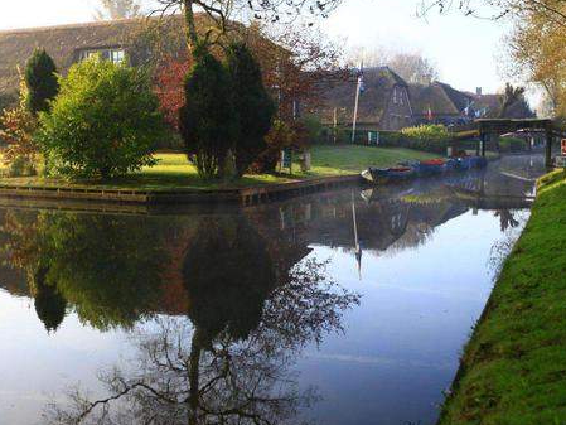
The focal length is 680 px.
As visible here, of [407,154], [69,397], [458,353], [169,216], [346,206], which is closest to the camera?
[69,397]

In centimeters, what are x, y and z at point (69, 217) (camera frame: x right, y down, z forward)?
(-699, 17, 2223)

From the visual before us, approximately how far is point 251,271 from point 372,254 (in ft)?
12.1

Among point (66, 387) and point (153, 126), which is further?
point (153, 126)

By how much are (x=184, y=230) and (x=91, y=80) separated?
470 inches

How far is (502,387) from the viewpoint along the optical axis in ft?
18.7

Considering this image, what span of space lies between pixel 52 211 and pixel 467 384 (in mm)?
20488

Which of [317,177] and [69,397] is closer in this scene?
[69,397]

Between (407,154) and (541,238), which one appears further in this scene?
(407,154)

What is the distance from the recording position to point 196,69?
2718 centimetres

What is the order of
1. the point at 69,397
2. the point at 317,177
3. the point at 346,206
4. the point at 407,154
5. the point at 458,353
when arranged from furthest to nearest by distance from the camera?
the point at 407,154 > the point at 317,177 > the point at 346,206 > the point at 458,353 > the point at 69,397

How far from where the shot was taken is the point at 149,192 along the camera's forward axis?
2593 centimetres

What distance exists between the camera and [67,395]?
7267mm

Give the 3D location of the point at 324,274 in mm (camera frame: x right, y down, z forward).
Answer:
(826, 1227, 13457)

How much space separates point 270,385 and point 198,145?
21265mm

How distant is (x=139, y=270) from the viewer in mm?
13544

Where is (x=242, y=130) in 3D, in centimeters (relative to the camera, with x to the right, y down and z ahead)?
(-173, -351, 2923)

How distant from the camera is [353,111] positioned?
220ft

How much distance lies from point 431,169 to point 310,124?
8901 millimetres

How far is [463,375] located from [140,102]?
77.9 feet

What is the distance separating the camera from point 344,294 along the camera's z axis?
11818 millimetres

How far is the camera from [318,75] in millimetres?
36529

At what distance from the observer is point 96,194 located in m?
27.0
